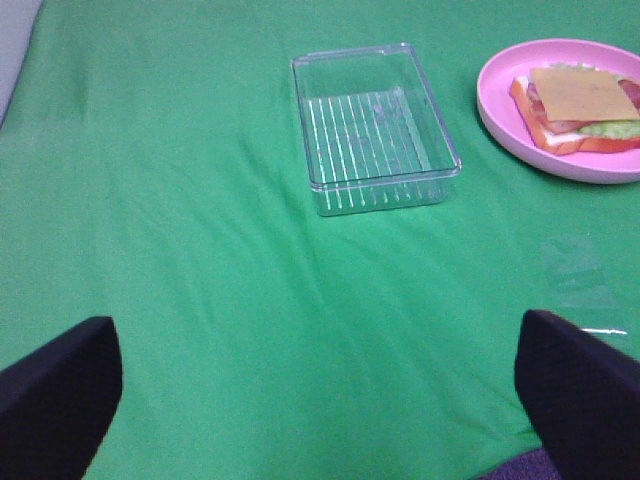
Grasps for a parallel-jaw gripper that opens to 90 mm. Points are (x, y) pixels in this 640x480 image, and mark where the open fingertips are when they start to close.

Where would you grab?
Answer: [[404, 127], [451, 115]]

